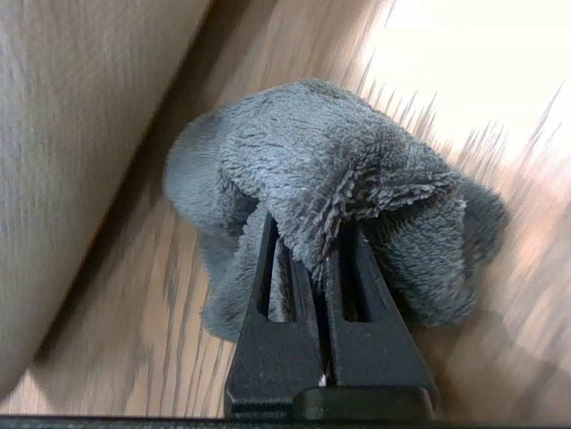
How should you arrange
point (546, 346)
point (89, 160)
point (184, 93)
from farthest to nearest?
point (184, 93) → point (89, 160) → point (546, 346)

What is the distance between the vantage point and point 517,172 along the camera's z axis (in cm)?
14.9

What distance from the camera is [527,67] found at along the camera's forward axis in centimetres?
14.5

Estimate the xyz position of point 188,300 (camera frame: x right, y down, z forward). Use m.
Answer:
(-0.060, 0.053, 0.238)

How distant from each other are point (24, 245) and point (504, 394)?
0.231 metres

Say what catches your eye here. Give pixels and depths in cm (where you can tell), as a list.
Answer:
- backing (15, 179): 16.6 cm
- cloth (324, 143)

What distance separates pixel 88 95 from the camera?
158 mm

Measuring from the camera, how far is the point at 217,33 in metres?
0.212

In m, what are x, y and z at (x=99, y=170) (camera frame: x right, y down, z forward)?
(-0.092, -0.022, 0.189)

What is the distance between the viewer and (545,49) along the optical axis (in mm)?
142

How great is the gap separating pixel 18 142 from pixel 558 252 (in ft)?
0.706

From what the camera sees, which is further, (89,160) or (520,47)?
(89,160)

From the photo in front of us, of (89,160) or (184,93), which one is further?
(184,93)

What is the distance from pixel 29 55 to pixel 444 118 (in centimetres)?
16.1

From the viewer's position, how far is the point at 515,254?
0.149m

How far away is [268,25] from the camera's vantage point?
0.197m

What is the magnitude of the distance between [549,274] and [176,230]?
19.1 centimetres

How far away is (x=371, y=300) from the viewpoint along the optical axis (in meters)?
0.096
